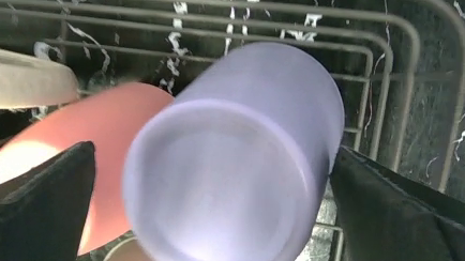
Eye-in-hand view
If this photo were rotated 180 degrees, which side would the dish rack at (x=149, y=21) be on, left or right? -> right
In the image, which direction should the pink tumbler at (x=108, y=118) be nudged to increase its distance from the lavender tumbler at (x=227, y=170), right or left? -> left
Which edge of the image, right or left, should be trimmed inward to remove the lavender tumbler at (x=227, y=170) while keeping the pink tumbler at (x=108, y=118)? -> right
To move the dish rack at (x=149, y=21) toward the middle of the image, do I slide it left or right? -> right
